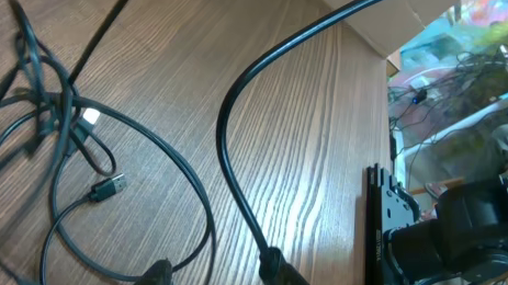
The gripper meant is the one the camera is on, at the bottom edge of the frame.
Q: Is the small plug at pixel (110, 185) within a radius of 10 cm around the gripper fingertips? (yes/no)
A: No
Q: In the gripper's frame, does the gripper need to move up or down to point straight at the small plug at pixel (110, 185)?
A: Down
